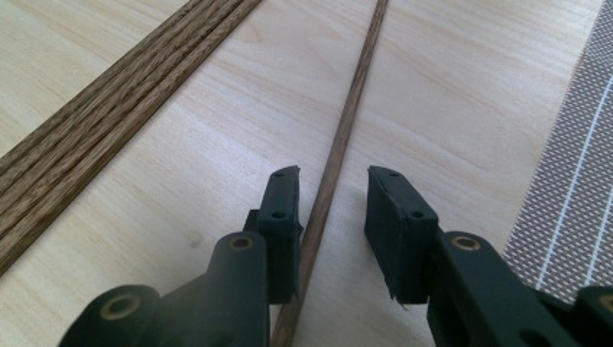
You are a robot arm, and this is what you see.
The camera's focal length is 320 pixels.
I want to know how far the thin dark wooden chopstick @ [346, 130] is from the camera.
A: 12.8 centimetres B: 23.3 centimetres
A
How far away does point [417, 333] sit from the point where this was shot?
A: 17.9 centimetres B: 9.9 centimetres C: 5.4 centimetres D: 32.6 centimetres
B
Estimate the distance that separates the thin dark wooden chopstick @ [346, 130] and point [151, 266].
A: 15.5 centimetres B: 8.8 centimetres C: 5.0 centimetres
B
